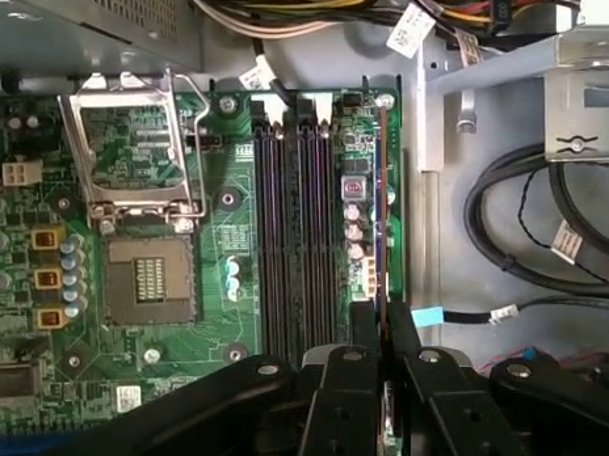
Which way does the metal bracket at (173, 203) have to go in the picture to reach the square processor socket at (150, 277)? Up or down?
Down
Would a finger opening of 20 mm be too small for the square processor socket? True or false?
True
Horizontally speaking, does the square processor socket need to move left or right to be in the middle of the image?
Right
